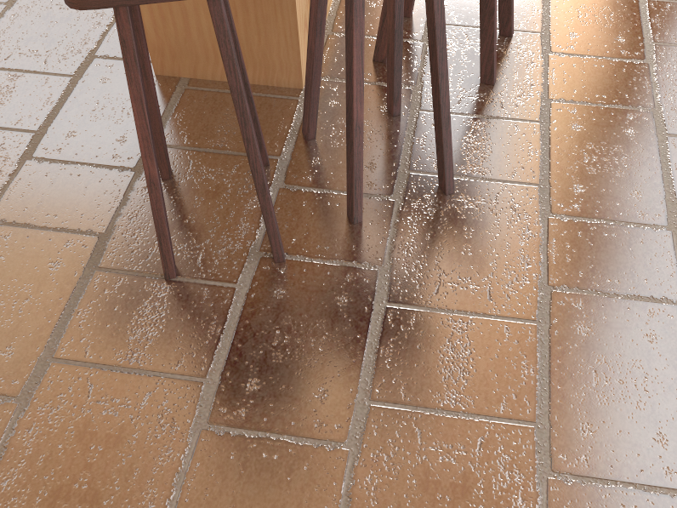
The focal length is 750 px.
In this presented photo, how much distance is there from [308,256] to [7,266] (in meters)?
0.84

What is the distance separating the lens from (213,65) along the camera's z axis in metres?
2.63

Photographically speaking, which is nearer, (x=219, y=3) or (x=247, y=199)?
(x=219, y=3)

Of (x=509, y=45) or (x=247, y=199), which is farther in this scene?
(x=509, y=45)

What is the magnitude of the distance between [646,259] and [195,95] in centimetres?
157

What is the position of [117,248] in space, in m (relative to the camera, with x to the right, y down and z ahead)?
(-0.63, -0.01, 2.19)

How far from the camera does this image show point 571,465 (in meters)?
1.72

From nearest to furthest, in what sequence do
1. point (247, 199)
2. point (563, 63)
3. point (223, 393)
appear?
point (223, 393)
point (247, 199)
point (563, 63)

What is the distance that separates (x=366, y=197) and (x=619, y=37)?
126 cm

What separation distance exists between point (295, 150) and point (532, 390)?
3.57 ft

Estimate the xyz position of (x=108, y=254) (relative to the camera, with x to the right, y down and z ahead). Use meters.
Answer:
(-0.65, 0.00, 2.18)

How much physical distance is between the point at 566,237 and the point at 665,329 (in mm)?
383

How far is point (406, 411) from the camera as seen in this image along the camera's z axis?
5.99 ft

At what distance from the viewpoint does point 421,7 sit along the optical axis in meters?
2.95

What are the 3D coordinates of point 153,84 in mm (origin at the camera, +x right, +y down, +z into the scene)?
(-494, -453, 2047)

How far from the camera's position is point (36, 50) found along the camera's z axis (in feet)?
9.26

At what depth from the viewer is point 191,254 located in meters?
2.17

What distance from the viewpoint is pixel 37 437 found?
5.97 feet

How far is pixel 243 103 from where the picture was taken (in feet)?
5.86

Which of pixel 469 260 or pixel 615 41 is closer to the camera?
pixel 469 260

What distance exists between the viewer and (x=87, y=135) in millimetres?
2511

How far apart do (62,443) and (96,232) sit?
0.67 m

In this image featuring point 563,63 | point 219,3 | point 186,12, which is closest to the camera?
point 219,3
